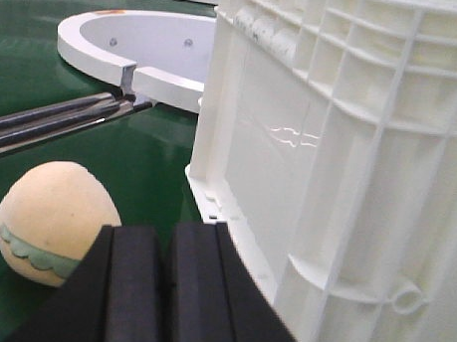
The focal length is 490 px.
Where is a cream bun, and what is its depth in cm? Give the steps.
Position in the image: (55, 221)
Edges: (8, 263), (94, 176)
Size in pixels = √((94 - 8)² + (263 - 176)²) = 122 px
Actual size ≈ 7.6 cm
Depth = focal length × actual size / size in pixels = 490 × 7.6 / 122 = 30.5 cm
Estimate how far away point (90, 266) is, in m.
0.09
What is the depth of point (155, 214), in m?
0.42
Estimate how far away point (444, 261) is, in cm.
22.9
